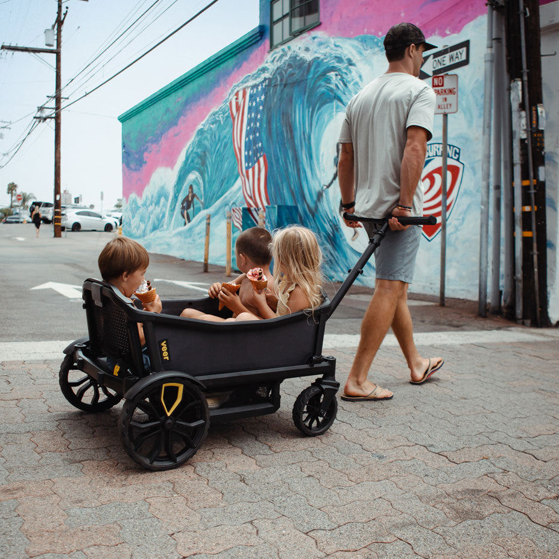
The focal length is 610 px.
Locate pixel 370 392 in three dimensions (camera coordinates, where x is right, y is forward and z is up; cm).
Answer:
(57, 380, -71)

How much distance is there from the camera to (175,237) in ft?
59.2

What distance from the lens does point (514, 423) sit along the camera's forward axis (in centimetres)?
343

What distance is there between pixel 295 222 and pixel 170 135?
7.93 metres

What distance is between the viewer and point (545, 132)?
6773 mm

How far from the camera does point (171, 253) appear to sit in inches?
727

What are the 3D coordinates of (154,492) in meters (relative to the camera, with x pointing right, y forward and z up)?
(-0.49, 2.39, -0.84)

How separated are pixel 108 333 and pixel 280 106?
10388 mm

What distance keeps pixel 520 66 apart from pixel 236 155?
28.1ft

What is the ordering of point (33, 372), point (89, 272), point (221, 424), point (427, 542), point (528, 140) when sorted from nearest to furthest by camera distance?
1. point (427, 542)
2. point (221, 424)
3. point (33, 372)
4. point (528, 140)
5. point (89, 272)

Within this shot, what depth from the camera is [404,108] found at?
3.62 metres

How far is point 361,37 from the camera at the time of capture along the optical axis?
10.2 metres

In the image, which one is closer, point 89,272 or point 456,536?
point 456,536

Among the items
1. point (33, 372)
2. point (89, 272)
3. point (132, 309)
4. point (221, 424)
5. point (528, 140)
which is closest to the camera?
point (132, 309)

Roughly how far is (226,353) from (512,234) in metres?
4.96

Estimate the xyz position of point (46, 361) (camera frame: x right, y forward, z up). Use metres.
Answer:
(-1.69, 4.42, -0.60)

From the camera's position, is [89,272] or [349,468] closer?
[349,468]

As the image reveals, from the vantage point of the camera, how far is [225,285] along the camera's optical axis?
3206mm

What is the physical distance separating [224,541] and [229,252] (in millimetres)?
10580

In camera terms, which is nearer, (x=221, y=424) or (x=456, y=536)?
(x=456, y=536)

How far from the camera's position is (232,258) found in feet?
45.6

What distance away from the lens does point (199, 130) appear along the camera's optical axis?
16.3 metres

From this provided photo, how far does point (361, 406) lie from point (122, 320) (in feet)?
5.46
